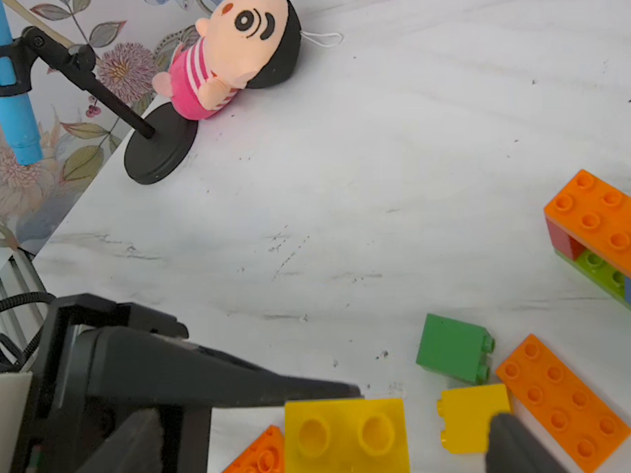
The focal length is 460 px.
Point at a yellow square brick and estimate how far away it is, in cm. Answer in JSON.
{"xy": [347, 452], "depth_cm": 11.0}
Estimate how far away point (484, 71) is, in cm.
39.7
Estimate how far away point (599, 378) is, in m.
0.26
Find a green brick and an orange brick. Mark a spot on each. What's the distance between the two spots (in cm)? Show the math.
Green brick: pixel (457, 346), depth: about 28.9 cm
Orange brick: pixel (577, 418), depth: about 24.6 cm
Difference in the image plane: about 5.6 cm
Depth difference = 28.9 - 24.6 = 4.3 cm
Straight-line distance = sqrt(difference in the image plane^2 + depth difference^2) = sqrt(5.6^2 + 4.3^2) = 7.1 cm
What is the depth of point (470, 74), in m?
0.40
